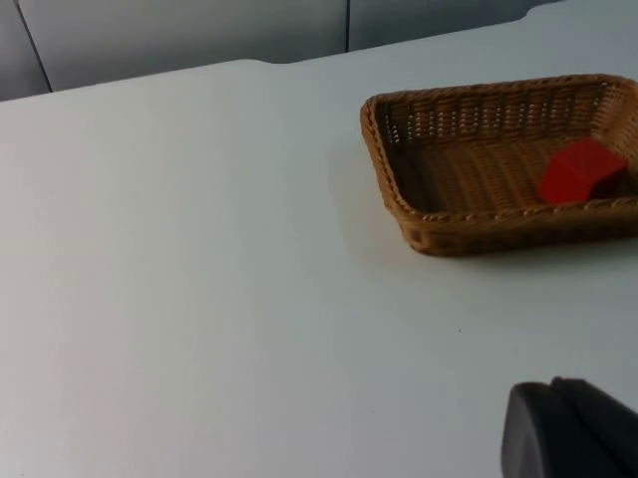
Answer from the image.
Which sits in front relative to the camera, the cube at (582, 171) or the spot at pixel (306, 397)? -> spot at pixel (306, 397)
how far between the cube at (582, 171) and the basket at (499, 164)
[cm] -> 9.7
Is the spot at pixel (438, 140) nearer than 40 centimeters to the camera or not? -> Nope
Distance from the spot at pixel (592, 19) to the spot at pixel (343, 454) in cm? -> 71.2
From this vantage point, how far off is the basket at (499, 164) in cm? -> 63.7
is the spot at pixel (343, 454) closer than 31 centimeters to the camera -> Nope
Straight-line distance, the spot at pixel (198, 220) to the spot at pixel (306, 397) in cm? -> 22.3
What is the distance between the camera and the spot at pixel (592, 19) in cm? -> 84.5
